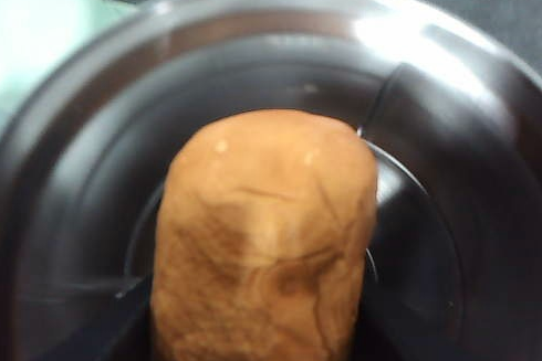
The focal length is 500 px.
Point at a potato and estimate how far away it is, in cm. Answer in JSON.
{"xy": [263, 269], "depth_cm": 9.1}
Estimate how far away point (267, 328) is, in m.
0.09
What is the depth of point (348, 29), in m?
0.12
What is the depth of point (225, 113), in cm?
13.7
